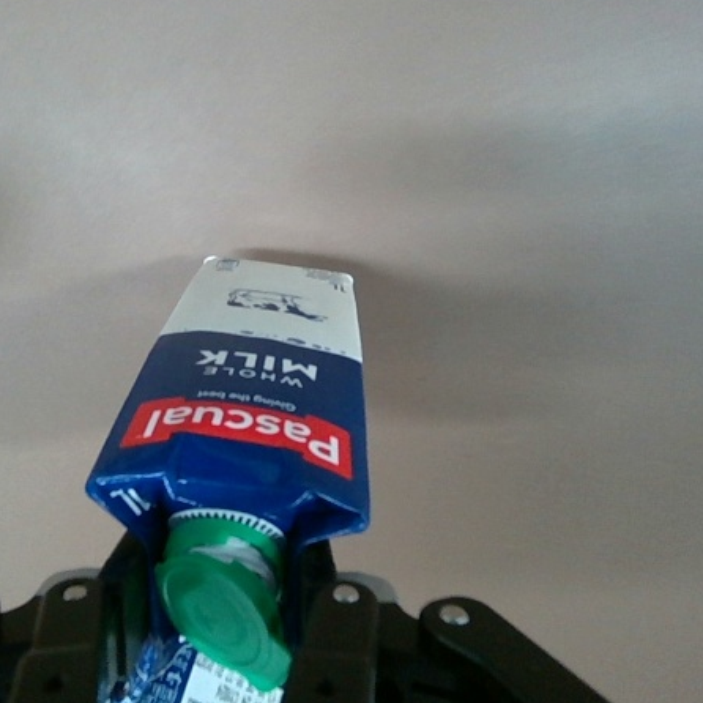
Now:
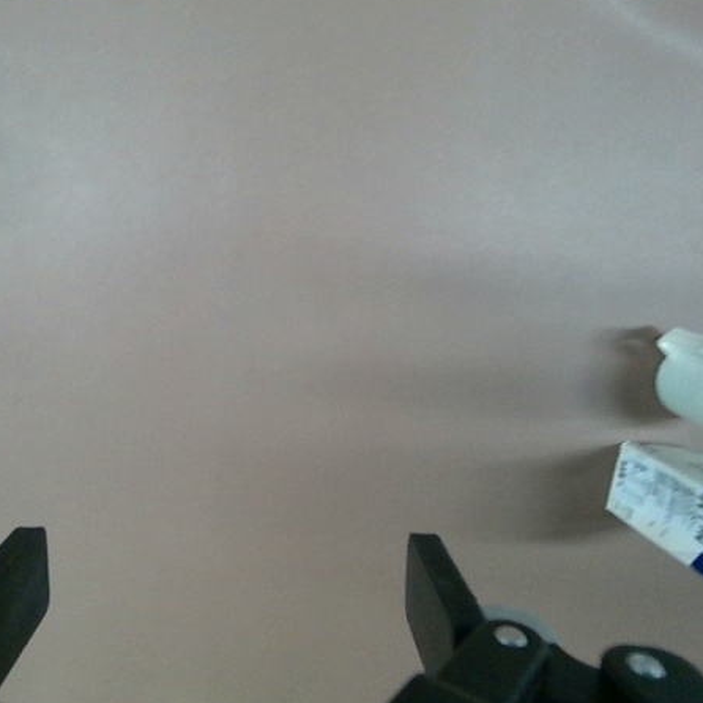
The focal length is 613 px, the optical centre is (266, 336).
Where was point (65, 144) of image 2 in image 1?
[146, 151]
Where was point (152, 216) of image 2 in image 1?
[293, 242]
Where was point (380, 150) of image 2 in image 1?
[665, 72]
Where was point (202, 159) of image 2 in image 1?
[363, 140]
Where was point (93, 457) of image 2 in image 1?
hidden
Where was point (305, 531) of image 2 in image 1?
[561, 656]
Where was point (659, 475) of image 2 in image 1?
out of view
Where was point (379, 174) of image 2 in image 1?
[663, 114]
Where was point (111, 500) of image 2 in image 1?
hidden
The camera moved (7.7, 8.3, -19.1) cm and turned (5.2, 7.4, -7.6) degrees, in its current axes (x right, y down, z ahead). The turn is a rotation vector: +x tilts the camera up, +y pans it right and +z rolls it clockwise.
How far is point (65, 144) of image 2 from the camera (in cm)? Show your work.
Same point in image 1: (146, 151)
Lens distortion: small
With the camera's turn undone = (146, 151) rotated by (-5.2, -7.4, 7.6) degrees = (88, 186)
Parallax in y = 186 − 144 = 42 px
Pixels from centre = 186 − 336 = -150 px
Depth = (focal length × move down − pixels from centre × move ahead) / parallax = (613 × 8.3 − (-150) × (-19.1)) / 42 = (5087.9 − 2865) / 42 = 2222.9 / 42 = 52.9 cm
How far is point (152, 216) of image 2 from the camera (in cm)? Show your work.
Same point in image 1: (293, 242)
Lens distortion: small
With the camera's turn undone = (293, 242) rotated by (-5.2, -7.4, 7.6) degrees = (222, 297)
Parallax in y = 297 − 216 = 81 px
Pixels from centre = 297 − 336 = -39 px
Depth = (focal length × move down − pixels from centre × move ahead) / parallax = (613 × 8.3 − (-39) × (-19.1)) / 81 = (5087.9 − 744.9) / 81 = 4343 / 81 = 53.6 cm
